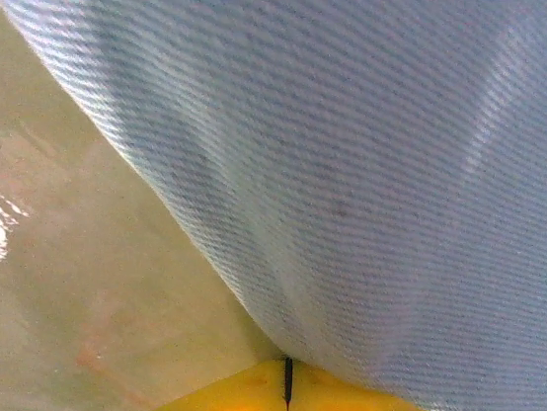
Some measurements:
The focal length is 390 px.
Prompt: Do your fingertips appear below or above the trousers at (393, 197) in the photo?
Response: below

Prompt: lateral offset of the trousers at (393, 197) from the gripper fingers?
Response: 1.9 cm right

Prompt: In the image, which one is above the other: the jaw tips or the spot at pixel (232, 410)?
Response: the jaw tips

